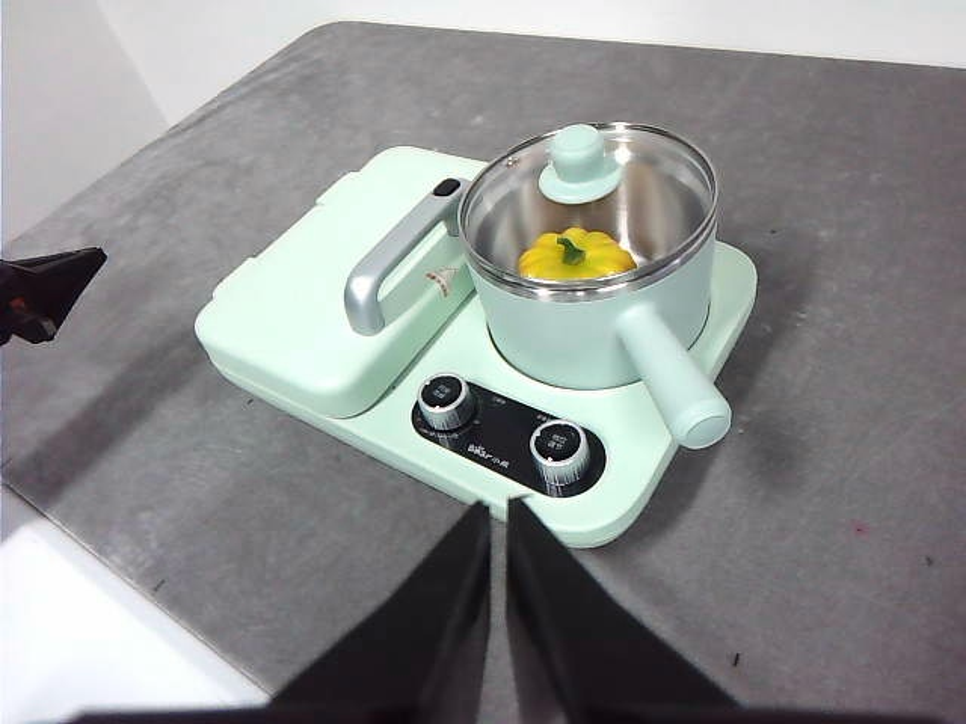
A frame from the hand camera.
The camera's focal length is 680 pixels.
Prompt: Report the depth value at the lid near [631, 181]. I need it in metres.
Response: 0.428

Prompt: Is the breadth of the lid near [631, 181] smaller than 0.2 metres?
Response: Yep.

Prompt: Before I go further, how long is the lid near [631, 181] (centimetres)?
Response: 14.9

